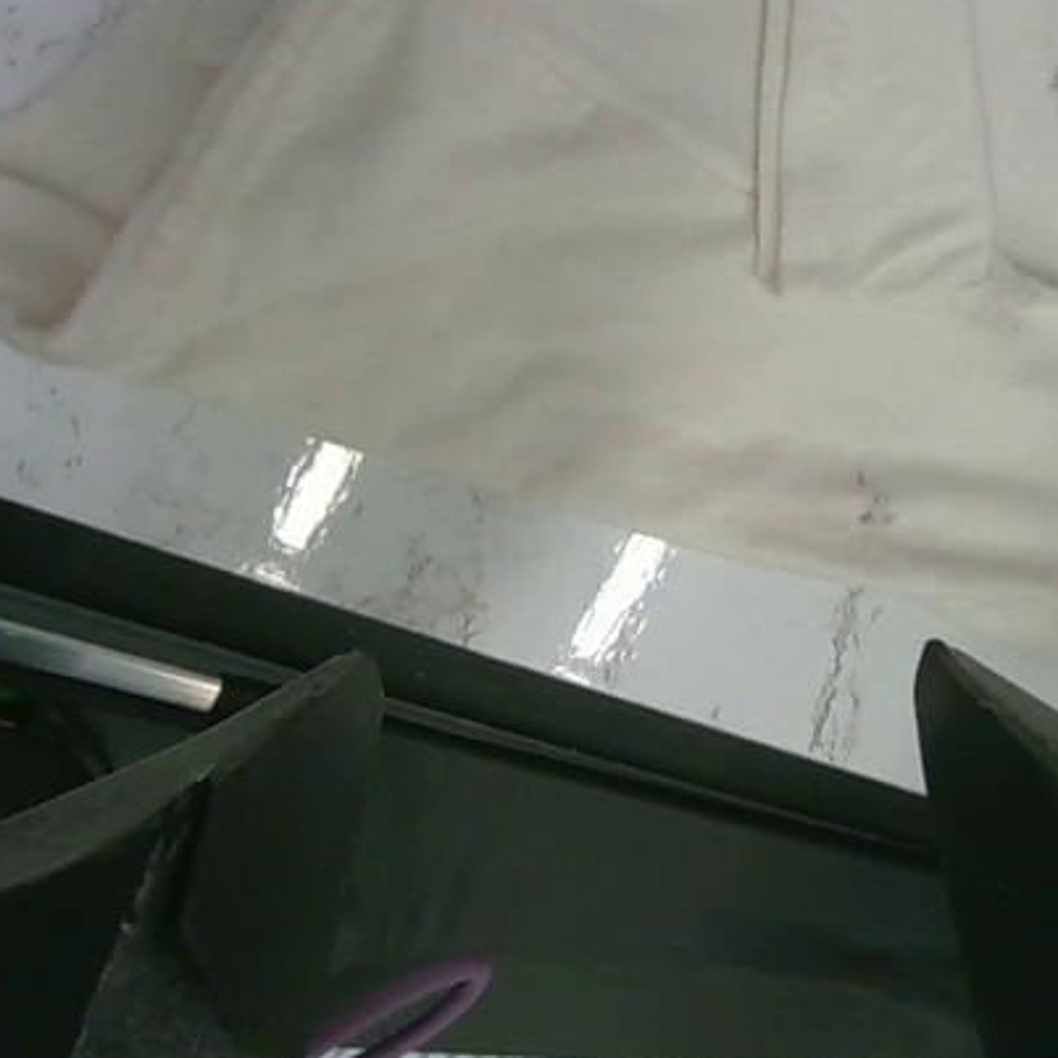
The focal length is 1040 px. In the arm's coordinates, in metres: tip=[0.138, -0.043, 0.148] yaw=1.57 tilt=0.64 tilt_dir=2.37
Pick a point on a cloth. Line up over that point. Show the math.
Cloth: pixel (998, 259)
Where the gripper would land: (389, 396)
Offset right in the image ≈ 0.204 m
Offset up in the image ≈ 0.018 m
Image right, in the arm's axes = (cos(yaw), sin(yaw)) = (cos(1.57), sin(1.57)) = (0.001, 1.000)
Image up, in the arm's axes = (-sin(yaw), cos(yaw)) = (-1.000, 0.001)
Move = offset right · image right + offset up · image up = 0.204 · (0.001, 1.000) + 0.018 · (-1.000, 0.001) = (-0.018, 0.204) m
Goal = tip + move = (0.138, -0.043) + (-0.018, 0.204) = (0.120, 0.161) m
Distance to move = √((-0.018)² + 0.204²) = 0.205 m
Lined up before the move (within 0.02 m)? 0.205 ≥ 0.02, so no
